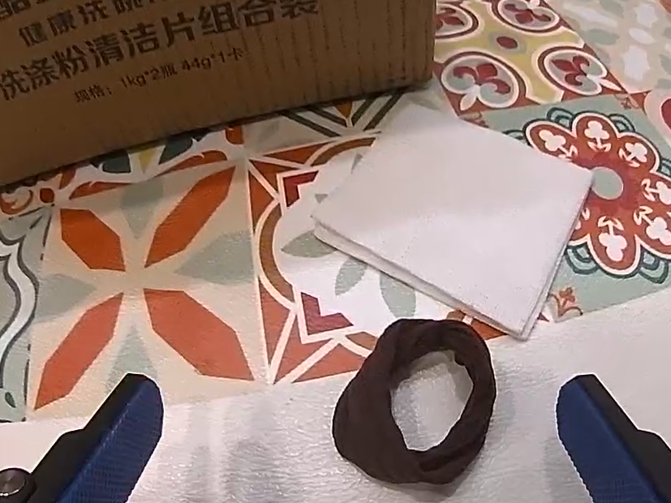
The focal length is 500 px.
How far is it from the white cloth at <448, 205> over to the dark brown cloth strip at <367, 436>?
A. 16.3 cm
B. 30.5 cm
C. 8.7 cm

C.

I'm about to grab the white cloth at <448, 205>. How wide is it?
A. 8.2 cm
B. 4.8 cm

A.

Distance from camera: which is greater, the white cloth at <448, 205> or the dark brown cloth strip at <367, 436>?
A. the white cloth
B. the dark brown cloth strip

A.

